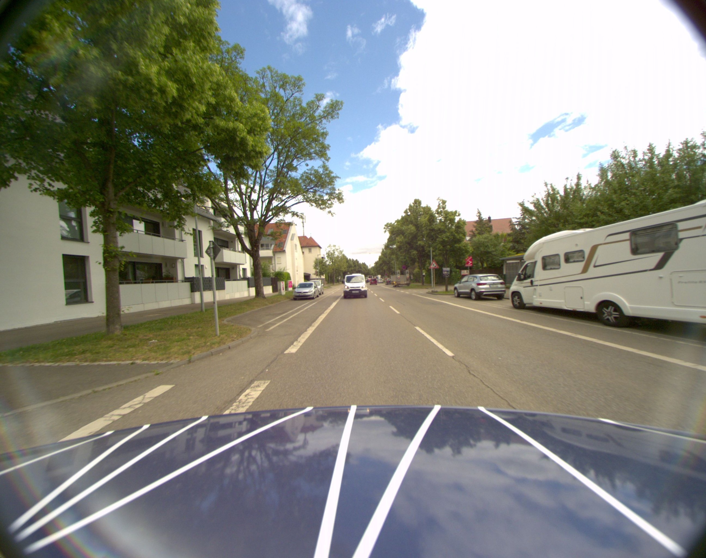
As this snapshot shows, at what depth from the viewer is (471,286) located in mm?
15317

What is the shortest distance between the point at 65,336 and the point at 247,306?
7279 millimetres

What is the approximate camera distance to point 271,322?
10.1 metres

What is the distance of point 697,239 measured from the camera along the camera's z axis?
4.93 m

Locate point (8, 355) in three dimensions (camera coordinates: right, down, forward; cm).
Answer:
(-823, 176, 590)

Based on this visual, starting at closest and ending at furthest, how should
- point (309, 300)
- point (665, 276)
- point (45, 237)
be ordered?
point (665, 276) → point (45, 237) → point (309, 300)

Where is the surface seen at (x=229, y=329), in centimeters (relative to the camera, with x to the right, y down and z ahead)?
(-417, 160, 829)

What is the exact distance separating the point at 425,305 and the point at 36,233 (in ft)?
57.3

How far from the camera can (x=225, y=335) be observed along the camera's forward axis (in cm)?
750

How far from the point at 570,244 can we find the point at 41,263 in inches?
762

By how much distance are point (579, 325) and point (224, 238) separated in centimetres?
2721

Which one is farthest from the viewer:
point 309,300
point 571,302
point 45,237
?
point 309,300

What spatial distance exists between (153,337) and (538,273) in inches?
517

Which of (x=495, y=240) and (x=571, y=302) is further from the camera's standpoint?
(x=495, y=240)

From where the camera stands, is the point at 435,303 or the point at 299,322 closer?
the point at 299,322

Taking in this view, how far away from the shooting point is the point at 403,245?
3426cm

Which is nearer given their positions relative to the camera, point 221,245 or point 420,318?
point 420,318

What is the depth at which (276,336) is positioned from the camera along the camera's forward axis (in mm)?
7679

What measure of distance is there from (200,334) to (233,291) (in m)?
16.5

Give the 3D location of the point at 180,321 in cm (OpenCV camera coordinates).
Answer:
(-715, 164, 1018)

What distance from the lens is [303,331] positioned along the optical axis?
8.16 m

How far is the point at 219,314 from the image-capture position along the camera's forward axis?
12090mm

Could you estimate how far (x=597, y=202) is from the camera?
43.4ft
